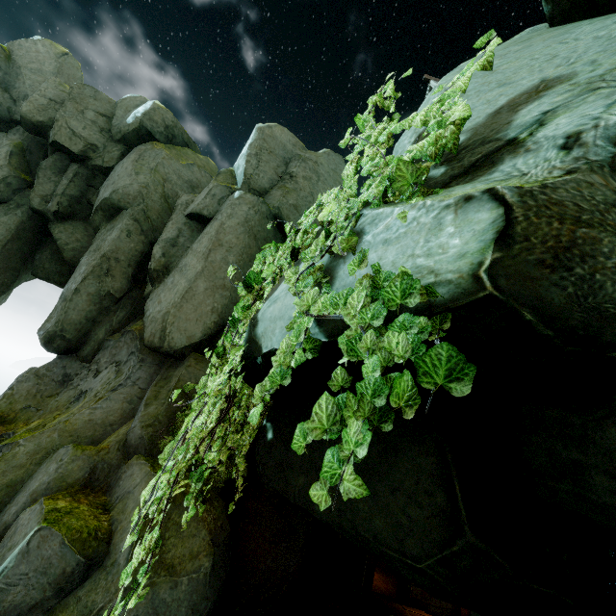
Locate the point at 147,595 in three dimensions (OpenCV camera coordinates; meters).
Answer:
(-1.98, 3.55, 3.81)

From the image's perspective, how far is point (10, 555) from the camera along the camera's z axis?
4016mm

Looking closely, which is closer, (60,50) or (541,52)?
(541,52)

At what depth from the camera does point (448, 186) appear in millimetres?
1793

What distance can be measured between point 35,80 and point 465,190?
19.2 meters

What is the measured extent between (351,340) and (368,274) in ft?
1.50

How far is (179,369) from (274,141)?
8.08 metres

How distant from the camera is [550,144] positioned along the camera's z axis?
1537 mm

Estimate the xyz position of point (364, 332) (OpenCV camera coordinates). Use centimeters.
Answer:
(27, 12, 146)

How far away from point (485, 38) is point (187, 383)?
6908 mm

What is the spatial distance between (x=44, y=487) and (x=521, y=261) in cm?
738

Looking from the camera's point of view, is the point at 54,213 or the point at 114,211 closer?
the point at 114,211

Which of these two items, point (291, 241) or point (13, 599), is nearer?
point (291, 241)

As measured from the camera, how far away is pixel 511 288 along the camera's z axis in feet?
3.89

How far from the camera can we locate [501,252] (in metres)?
1.17

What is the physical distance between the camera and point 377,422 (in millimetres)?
1180

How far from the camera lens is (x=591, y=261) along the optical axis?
116cm

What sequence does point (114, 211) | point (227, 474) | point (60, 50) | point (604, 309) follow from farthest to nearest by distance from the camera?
point (60, 50)
point (114, 211)
point (227, 474)
point (604, 309)

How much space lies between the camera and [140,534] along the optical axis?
13.7 feet

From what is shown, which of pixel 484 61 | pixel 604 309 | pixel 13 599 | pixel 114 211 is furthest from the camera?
pixel 114 211

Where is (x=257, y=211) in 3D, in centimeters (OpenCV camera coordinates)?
(-140, -268, 855)

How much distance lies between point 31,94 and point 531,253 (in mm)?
19123

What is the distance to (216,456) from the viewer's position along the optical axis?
4609mm
